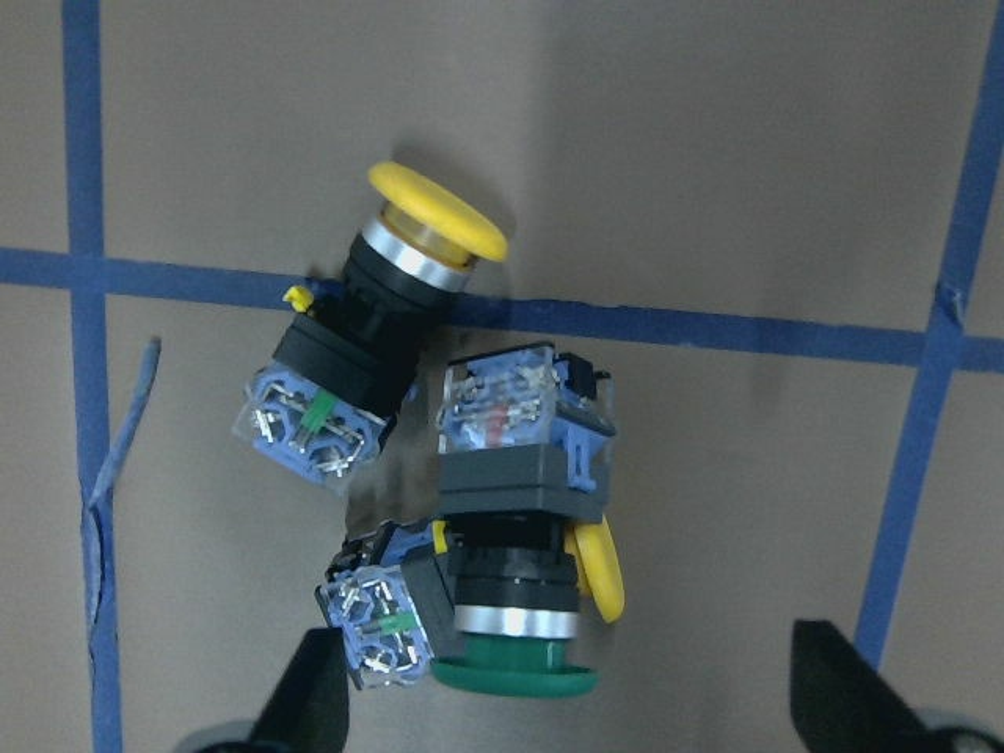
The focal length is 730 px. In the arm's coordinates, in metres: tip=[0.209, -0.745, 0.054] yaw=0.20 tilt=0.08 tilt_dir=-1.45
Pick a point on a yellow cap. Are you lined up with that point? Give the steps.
Yellow cap: at (419, 196)
Spot straight below the gripper: (561, 627)
Error right in the picture ≈ -0.031 m
Error up in the picture ≈ 0.097 m
Picture right, in the arm's axes = (cos(yaw), sin(yaw)) = (cos(0.20), sin(0.20)) = (0.980, 0.199)
Picture up, in the arm's axes = (-sin(yaw), cos(yaw)) = (-0.199, 0.980)
Move = error right × picture right + error up × picture up = -0.031 × (0.980, 0.199) + 0.097 × (-0.199, 0.980) = (-0.050, 0.089) m
Goal = tip + move = (0.209, -0.745) + (-0.050, 0.089) = (0.159, -0.656) m
Length of the move = √((-0.050)² + 0.089²) = 0.102 m
Lined up (within 0.02 m)? 0.102 ≥ 0.02, so no
